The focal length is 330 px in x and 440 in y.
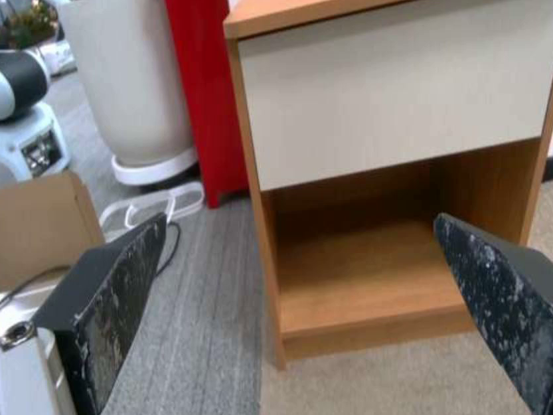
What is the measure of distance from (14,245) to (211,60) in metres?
0.613

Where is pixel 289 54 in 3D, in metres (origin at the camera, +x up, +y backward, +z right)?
(0.128, -0.366, 0.014)

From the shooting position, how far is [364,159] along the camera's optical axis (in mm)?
423

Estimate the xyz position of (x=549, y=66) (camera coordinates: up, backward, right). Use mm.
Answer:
(123, -383, 317)

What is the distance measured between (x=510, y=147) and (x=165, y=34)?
0.864 meters

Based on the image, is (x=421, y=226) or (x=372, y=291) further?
(x=421, y=226)

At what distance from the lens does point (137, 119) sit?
982 millimetres

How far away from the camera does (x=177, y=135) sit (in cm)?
105.1

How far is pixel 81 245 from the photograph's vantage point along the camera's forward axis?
817 millimetres

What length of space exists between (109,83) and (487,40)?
0.928 m

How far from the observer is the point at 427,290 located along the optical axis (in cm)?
55.6

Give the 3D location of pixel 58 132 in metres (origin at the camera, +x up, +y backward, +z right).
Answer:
(0.243, -1.377, -0.940)

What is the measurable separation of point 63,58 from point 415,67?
13.887 feet

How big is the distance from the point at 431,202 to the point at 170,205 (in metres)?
0.742

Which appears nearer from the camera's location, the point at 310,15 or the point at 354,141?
the point at 310,15

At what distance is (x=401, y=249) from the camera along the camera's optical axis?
63.9 cm

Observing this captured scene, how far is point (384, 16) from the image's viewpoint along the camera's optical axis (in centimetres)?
35.4

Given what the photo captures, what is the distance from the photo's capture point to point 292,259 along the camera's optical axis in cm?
66.7

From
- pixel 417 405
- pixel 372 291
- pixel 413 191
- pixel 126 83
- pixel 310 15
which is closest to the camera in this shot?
pixel 310 15

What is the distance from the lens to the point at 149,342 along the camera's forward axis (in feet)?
2.181

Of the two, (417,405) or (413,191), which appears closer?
(417,405)

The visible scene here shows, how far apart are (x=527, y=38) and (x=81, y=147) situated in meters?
1.792

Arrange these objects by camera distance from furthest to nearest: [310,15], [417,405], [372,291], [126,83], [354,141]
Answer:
[126,83]
[372,291]
[417,405]
[354,141]
[310,15]
